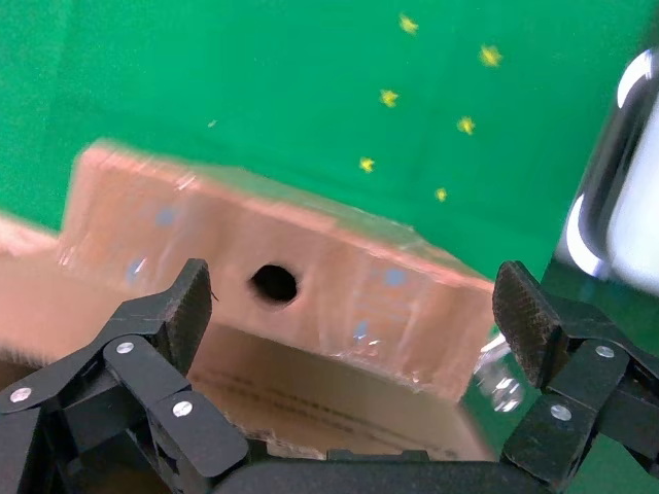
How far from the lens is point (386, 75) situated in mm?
393

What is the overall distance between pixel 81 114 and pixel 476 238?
0.365 metres

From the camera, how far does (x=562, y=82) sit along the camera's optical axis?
0.405 metres

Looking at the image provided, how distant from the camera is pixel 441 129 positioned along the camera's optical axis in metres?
0.403

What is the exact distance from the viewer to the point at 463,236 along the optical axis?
1.377 ft

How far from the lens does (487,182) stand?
41.3 centimetres

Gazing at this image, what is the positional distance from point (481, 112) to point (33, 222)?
16.00 inches

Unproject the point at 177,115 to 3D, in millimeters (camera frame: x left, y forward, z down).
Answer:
(130, 384, -113)

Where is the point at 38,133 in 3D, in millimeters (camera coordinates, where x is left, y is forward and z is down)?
(246, 376, -96)

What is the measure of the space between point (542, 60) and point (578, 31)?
4.0 cm

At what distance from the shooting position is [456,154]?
0.408m

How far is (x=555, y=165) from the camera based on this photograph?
415mm

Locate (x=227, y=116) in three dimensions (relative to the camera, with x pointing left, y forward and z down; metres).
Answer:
(0.089, 0.388, -0.112)

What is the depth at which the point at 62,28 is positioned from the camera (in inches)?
14.46

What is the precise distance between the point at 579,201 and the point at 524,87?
0.389 ft

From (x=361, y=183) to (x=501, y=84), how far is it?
0.503 ft

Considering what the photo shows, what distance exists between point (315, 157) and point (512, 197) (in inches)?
7.33

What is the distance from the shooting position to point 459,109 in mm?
401
